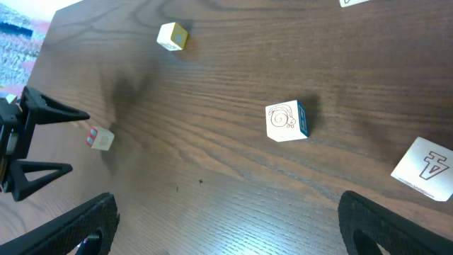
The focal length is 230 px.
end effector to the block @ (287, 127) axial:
113mm
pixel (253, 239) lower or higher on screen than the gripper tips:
Lower
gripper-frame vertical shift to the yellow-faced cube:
Up: 50mm
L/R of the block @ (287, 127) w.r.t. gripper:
Right
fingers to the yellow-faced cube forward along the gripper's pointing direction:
288mm
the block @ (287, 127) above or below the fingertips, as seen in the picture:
Above
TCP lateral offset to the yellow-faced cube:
Left: 78mm
